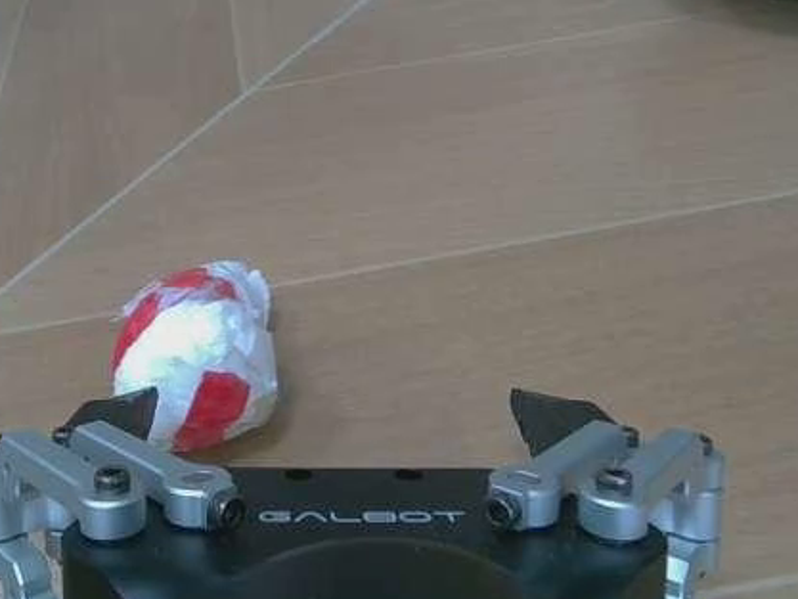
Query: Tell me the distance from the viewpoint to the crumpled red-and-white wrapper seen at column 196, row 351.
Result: 22.9 centimeters
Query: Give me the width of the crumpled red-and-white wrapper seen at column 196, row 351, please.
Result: 5.3 centimeters
